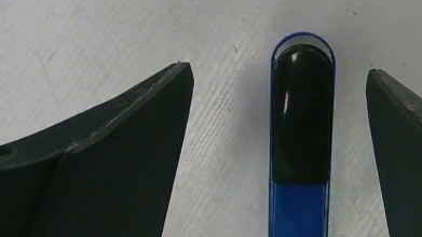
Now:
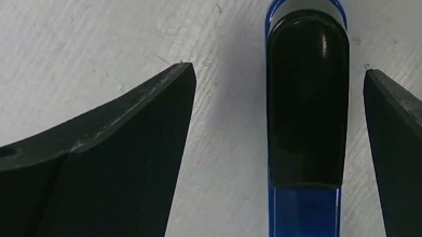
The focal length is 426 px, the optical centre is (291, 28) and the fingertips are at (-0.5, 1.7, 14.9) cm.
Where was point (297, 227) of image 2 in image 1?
[292, 219]
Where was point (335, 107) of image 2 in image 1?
[322, 116]
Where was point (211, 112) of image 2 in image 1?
[224, 133]
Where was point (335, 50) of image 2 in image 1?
[324, 75]
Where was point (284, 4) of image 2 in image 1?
[286, 43]
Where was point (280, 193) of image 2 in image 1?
[278, 187]
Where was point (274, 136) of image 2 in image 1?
[278, 138]
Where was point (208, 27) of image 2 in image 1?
[226, 63]
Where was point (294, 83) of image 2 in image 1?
[293, 97]
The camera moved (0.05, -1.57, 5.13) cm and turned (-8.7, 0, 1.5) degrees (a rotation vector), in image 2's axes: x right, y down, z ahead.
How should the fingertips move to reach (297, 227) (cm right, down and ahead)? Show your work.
In image 1: (292, 219)
Lens distortion: small
With the camera's turn undone = (292, 219) rotated by (8.7, 0, -1.5) degrees = (296, 146)
Disparity in y = 146 - 227 = -81 px
Pixels from centre = 146 - 28 = 118 px
Depth = (focal length * move down - pixels from centre * move ahead) / disparity = (426 * (-1.57) - 118 * 5.13) / (-81) = (-668.82 - 605.34) / (-81) = -1274.16 / (-81) = 15.7 cm
Right of the camera = (x - centre x) * depth / focal length = (297 - 291) * 15.7 / 426 = 0.2 cm
Down from the camera = (y - centre y) * depth / focal length = (227 - 28) * 15.7 / 426 = 7.3 cm
Offset = (right, down, depth) - fingertips = (0.2, 7.3, 15.7) - (-0.5, 1.7, 14.9) = (0.7, 5.6, 0.8) cm
If I closed now, would that point be between the fingertips? no
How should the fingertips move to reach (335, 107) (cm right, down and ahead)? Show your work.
In image 1: (322, 116)
Lens distortion: small
With the camera's turn undone = (322, 116) rotated by (8.7, 0, -1.5) degrees = (323, 49)
Disparity in y = 49 - 107 = -58 px
Pixels from centre = 49 - 28 = 21 px
Depth = (focal length * move down - pixels from centre * move ahead) / disparity = (426 * (-1.57) - 21 * 5.13) / (-58) = (-668.82 - 107.73) / (-58) = -776.55 / (-58) = 13.4 cm
Right of the camera = (x - centre x) * depth / focal length = (335 - 291) * 13.4 / 426 = 1.4 cm
Down from the camera = (y - centre y) * depth / focal length = (107 - 28) * 13.4 / 426 = 2.5 cm
Offset = (right, down, depth) - fingertips = (1.4, 2.5, 13.4) - (-0.5, 1.7, 14.9) = (1.9, 0.8, -1.5) cm
If I closed now, would that point be between the fingertips? yes
